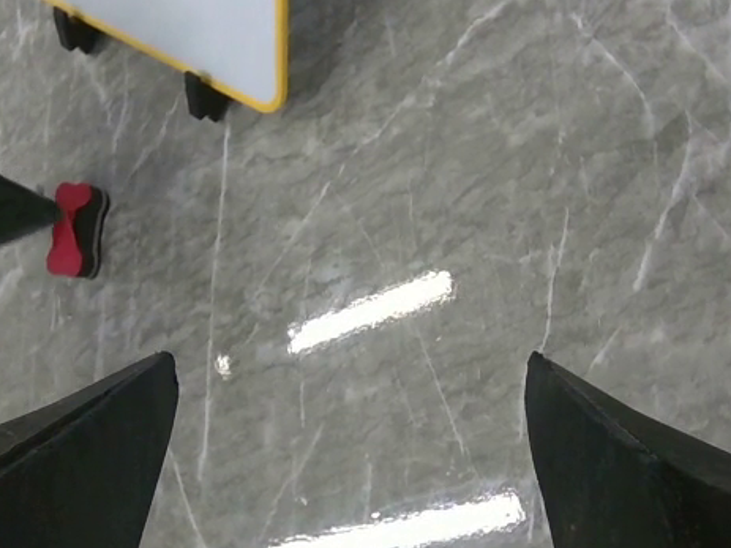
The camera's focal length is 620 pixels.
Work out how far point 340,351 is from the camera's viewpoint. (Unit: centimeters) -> The depth is 39.4 cm.
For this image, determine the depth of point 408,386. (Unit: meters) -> Estimated at 0.374 m.
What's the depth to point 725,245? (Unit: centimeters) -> Approximately 31.2 cm.
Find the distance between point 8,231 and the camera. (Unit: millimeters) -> It's roughly 382 mm from the lens.
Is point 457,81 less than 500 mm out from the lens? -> yep
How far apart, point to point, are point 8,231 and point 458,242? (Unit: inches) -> ~10.9 in
